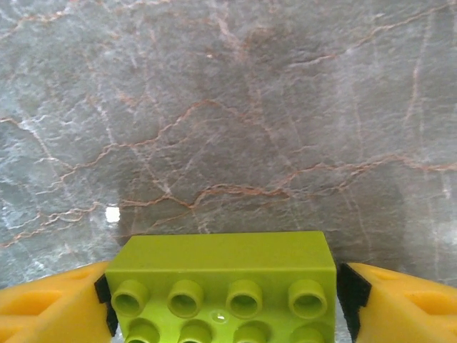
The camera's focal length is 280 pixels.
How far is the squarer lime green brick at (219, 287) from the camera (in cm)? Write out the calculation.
True size ~ 6.3 cm
Opposite edges: (109, 287), (335, 287)
Apparent size = 335 - 109 = 226 px
Distance = focal length * true size / apparent size = 280 * 6.3 / 226 = 7.8 cm
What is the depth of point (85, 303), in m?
0.069
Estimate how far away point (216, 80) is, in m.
0.077
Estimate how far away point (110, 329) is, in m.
0.082
